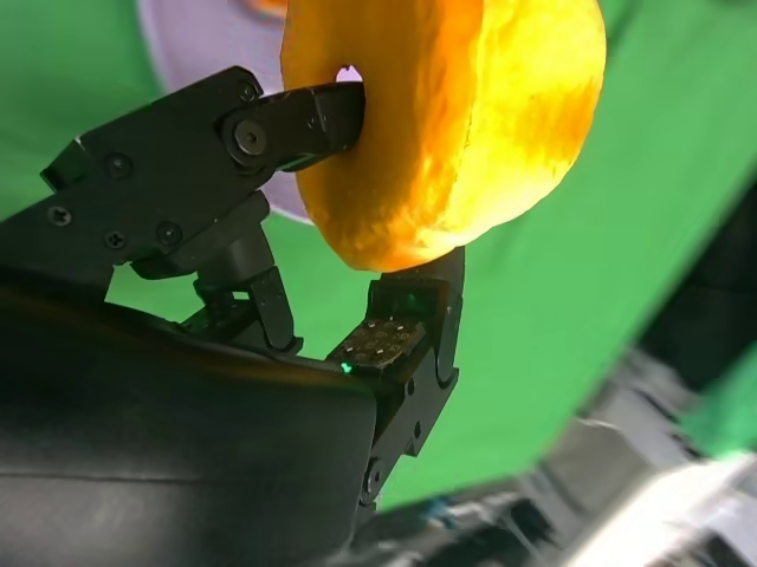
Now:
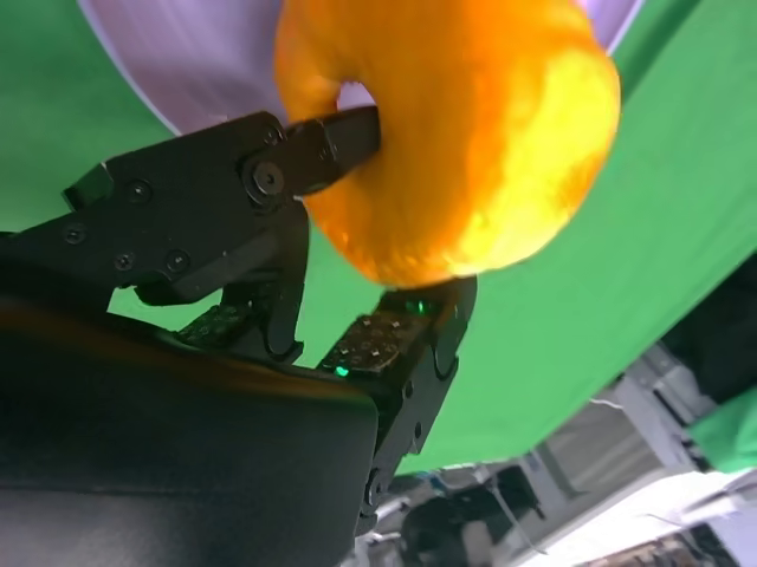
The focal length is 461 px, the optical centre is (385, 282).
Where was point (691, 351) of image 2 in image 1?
[668, 350]
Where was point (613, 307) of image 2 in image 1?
[589, 306]
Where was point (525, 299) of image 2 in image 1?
[510, 303]
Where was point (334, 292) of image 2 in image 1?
[343, 308]
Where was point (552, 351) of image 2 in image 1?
[541, 353]
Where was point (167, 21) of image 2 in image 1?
hidden
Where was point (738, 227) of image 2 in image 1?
[683, 222]
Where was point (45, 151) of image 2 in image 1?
hidden
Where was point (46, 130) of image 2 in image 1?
hidden
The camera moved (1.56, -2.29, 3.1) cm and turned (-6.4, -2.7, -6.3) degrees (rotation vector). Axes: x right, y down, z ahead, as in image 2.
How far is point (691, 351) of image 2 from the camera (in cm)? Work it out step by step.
In image 1: (668, 350)
Lens distortion: small
With the camera's turn undone = (668, 350) rotated by (6.4, 2.7, 6.3) degrees = (688, 332)
Parallax in y = 332 - 351 = -19 px
Pixels from centre = 332 - 282 = 50 px
Depth = (focal length · move down - pixels from centre · move ahead) / parallax = (461 · (-2.29) - 50 · 3.1) / (-19) = (-1055.69 - 155) / (-19) = -1210.69 / (-19) = 63.7 cm
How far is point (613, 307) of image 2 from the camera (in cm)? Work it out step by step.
In image 1: (589, 306)
Lens distortion: small
With the camera's turn undone = (589, 306) rotated by (6.4, 2.7, 6.3) degrees = (614, 278)
Parallax in y = 278 - 307 = -29 px
Pixels from centre = 278 - 282 = -4 px
Depth = (focal length · move down - pixels from centre · move ahead) / parallax = (461 · (-2.29) - (-4) · 3.1) / (-29) = (-1055.69 - (-12.4)) / (-29) = -1043.29 / (-29) = 36.0 cm
